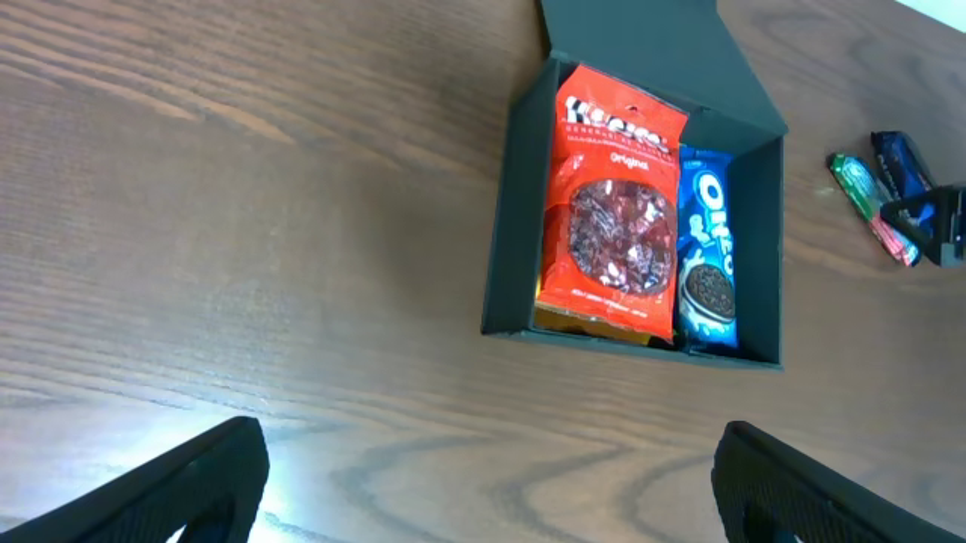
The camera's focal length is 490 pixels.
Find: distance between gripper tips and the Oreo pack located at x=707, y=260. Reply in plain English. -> The gap from the gripper tips to the Oreo pack located at x=707, y=260 is around 329 mm.
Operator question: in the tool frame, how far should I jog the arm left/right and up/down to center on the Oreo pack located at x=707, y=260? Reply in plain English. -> The alignment correction needed for the Oreo pack located at x=707, y=260 in the gripper frame is 169 mm to the right and 85 mm down.
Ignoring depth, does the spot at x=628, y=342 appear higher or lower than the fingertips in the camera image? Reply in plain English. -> The spot at x=628, y=342 is higher in the camera image.
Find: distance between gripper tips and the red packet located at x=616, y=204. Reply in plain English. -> The gap from the gripper tips to the red packet located at x=616, y=204 is around 244 mm.
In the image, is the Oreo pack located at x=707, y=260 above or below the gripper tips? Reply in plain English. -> In the image, the Oreo pack located at x=707, y=260 is above the gripper tips.
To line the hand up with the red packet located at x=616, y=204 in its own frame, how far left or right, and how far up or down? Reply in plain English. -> In the gripper frame, pointing the fingers straight at the red packet located at x=616, y=204 calls for a shift of 83 mm to the right and 27 mm down.
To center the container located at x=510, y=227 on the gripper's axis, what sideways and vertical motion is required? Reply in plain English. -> To center the container located at x=510, y=227 on the tool axis, the gripper moves 17 mm to the right and 52 mm down.
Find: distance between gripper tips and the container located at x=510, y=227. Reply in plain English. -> The gap from the gripper tips to the container located at x=510, y=227 is around 259 mm.
